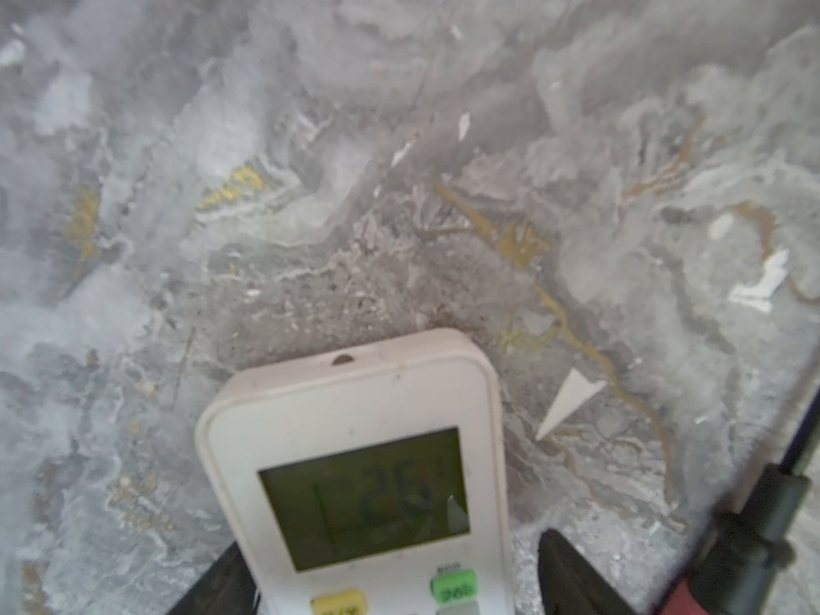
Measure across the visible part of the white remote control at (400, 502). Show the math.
Physical size ≈ 5.5 cm
Endpoints: (226, 516), (505, 494)
Size in pixels = √((505 − 226)² + (516 − 494)²) = 280 px
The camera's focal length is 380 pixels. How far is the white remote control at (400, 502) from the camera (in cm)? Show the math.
Depth = focal length × physical size ÷ size in pixels = 380 × 5.5 ÷ 280 = 7.5 cm
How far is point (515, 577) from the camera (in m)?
0.11
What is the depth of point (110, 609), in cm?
9.8
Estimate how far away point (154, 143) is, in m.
0.06
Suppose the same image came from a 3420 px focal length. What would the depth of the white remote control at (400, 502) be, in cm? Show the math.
Depth = focal length × physical size ÷ size in pixels = 3420 × 5.5 ÷ 280 = 67.2 cm
